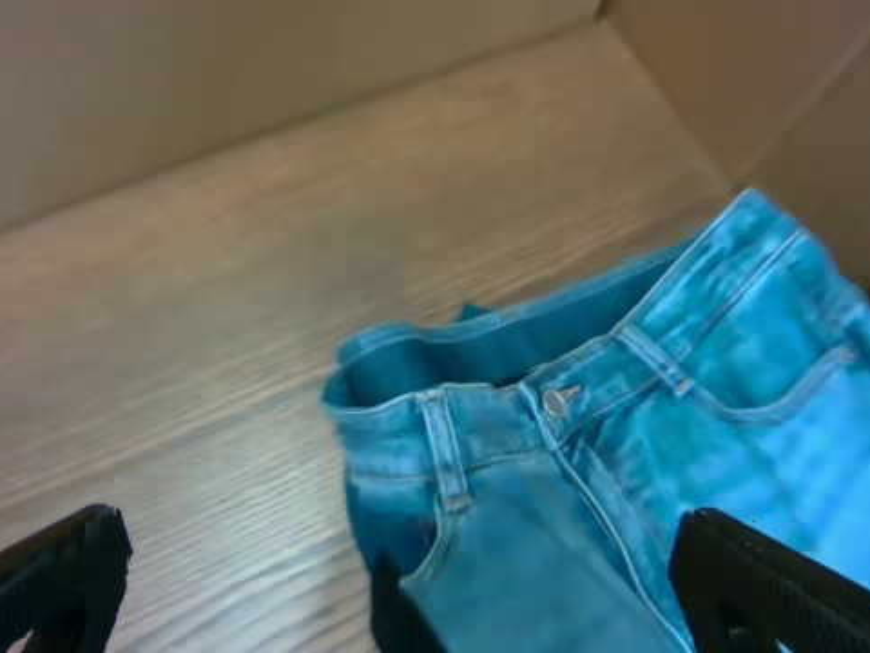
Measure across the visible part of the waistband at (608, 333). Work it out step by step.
Physical size ≈ 24.2 cm
Edge pixels: (339, 432), (826, 254)
Size in the image = sqrt((826 - 339)^2 + (432 - 254)^2) = 519 px
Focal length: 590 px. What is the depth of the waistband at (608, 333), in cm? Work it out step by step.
Depth = focal length * physical size / size in the image = 590 * 24.2 / 519 = 27.5 cm
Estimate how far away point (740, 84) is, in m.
0.365
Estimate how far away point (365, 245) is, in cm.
37.5
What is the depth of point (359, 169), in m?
0.393
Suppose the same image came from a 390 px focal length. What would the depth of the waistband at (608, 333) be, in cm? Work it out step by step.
Depth = focal length * physical size / size in the image = 390 * 24.2 / 519 = 18.2 cm
